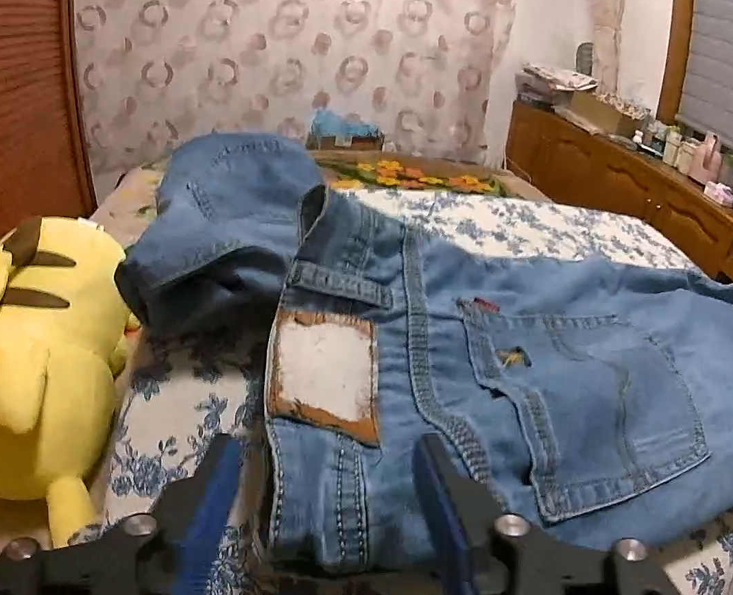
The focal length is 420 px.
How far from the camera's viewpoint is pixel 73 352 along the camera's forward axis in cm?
37.1

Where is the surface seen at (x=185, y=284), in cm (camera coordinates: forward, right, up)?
(20.7, -9.3, 0.8)

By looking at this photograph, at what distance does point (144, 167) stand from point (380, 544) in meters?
1.348

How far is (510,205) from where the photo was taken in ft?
1.588

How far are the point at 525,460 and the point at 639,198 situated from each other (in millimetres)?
1704

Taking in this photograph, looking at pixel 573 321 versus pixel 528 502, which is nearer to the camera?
pixel 528 502

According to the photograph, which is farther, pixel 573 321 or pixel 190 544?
pixel 573 321

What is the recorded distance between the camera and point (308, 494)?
0.395 ft

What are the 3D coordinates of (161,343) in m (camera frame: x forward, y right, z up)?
(0.236, -0.124, -0.026)

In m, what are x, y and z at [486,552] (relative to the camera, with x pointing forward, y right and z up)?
(0.068, 0.024, -0.047)

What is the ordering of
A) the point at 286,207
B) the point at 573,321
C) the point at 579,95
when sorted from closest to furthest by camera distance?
the point at 573,321, the point at 286,207, the point at 579,95

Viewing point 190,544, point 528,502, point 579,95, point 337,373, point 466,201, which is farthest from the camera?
point 579,95

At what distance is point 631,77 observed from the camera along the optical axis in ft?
5.469

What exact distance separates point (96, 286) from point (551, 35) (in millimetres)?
2492

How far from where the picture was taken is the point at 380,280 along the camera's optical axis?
0.234 metres

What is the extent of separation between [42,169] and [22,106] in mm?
173

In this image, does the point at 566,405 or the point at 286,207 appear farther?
the point at 286,207

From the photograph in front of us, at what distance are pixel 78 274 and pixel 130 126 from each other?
168.0cm

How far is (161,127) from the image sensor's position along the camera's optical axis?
1.738 metres

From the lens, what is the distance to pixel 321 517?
11.7cm

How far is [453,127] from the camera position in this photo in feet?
6.866

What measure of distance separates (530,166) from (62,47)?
209.8 centimetres

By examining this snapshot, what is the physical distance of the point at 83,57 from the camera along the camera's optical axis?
1.416m
